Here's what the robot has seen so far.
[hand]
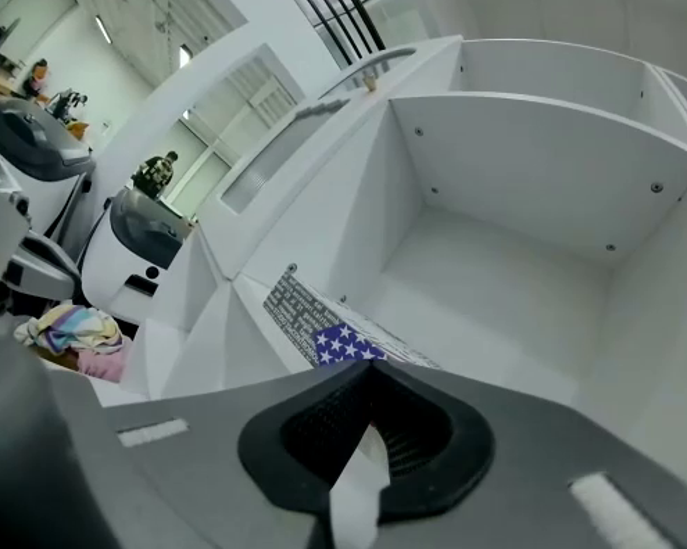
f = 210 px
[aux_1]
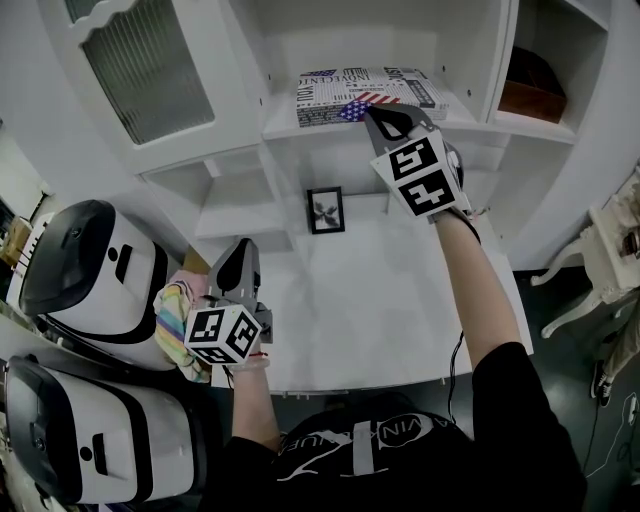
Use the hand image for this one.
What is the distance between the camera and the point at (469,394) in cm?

About 6.6 centimetres

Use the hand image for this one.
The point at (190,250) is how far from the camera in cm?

About 40.9 centimetres

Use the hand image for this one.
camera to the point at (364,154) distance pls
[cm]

About 25.7 centimetres

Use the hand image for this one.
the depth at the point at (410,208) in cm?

About 38.1 centimetres

